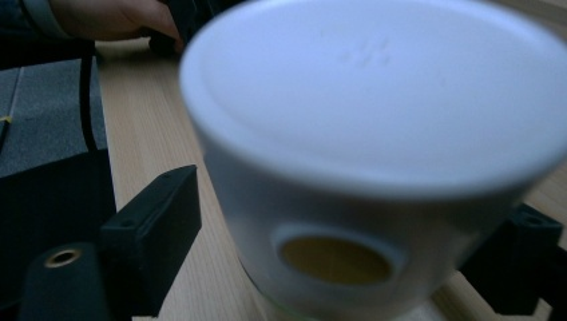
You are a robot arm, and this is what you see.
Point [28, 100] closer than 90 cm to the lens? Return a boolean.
false
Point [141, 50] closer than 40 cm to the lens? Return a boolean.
true
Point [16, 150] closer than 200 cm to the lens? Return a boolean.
true
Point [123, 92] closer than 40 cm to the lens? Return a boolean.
true
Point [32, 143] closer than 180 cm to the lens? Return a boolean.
true
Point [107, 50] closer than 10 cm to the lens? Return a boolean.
false
